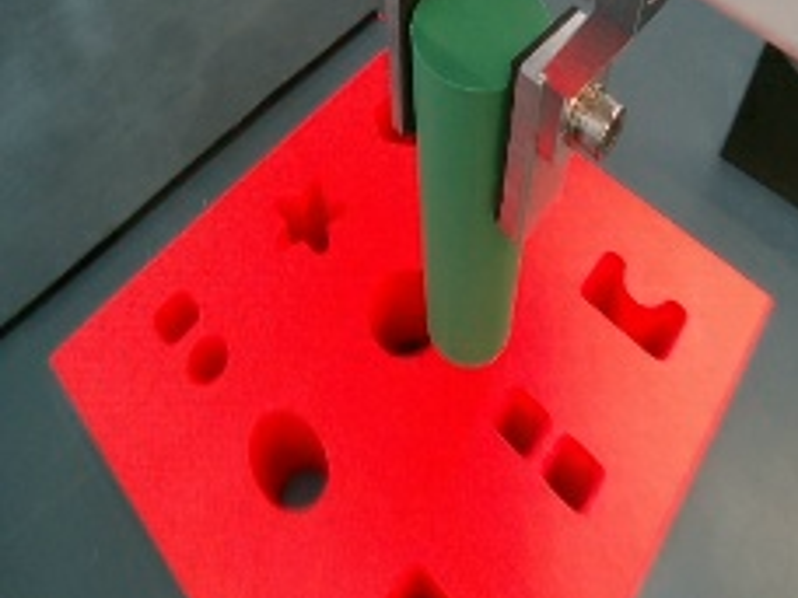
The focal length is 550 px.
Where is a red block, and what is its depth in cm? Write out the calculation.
Location: (526, 498)
Opposite edges: (131, 284), (657, 555)
Apparent size = sqrt((657 - 131)**2 + (555 - 284)**2) = 592 px
Actual size ~ 24.1 cm
Distance from the camera = focal length * actual size / apparent size = 550 * 24.1 / 592 = 22.4 cm
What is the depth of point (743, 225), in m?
0.327
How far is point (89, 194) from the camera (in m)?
0.319
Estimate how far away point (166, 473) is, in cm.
21.4
